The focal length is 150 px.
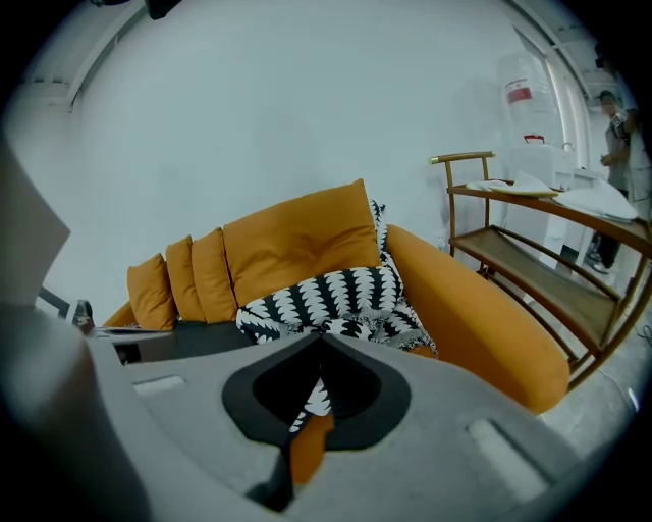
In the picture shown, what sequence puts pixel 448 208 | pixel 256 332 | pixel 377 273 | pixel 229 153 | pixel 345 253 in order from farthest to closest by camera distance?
pixel 448 208 → pixel 229 153 → pixel 345 253 → pixel 377 273 → pixel 256 332

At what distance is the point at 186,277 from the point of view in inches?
19.24

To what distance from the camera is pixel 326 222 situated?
423 millimetres

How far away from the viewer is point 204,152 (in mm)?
445

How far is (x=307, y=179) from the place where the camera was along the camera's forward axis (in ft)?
1.73

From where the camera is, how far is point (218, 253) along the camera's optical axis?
1.604 ft

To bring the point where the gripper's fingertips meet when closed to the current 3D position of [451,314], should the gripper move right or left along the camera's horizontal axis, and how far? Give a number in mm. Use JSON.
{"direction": "right", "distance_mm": 227}

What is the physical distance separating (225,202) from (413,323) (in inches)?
29.96

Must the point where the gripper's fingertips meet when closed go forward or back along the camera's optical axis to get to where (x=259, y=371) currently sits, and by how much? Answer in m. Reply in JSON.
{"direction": "back", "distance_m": 0.051}

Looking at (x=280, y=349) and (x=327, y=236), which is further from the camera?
(x=327, y=236)

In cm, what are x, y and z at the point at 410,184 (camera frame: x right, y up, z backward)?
(34.9, 30.1, -54.4)

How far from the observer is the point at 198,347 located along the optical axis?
0.39 m

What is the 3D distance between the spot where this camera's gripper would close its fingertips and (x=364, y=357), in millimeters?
45

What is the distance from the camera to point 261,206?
556 millimetres

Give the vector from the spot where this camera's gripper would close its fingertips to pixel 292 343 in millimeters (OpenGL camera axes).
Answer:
(-12, 1, 20)

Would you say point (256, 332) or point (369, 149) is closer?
point (256, 332)

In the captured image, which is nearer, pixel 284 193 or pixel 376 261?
pixel 376 261

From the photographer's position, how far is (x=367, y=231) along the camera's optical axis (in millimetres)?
427

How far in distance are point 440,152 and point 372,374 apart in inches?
31.43

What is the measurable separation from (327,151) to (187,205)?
0.62 metres

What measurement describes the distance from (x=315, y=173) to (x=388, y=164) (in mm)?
284

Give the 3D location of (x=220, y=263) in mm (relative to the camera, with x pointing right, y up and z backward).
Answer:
(-370, -20, -491)

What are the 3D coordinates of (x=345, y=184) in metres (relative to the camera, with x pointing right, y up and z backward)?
(0.081, 0.277, -0.541)

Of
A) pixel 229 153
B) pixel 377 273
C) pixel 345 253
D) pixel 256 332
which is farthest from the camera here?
pixel 229 153

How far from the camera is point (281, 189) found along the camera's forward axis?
53.6 centimetres

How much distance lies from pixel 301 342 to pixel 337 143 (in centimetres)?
60.9

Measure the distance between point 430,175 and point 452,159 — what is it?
0.12 m
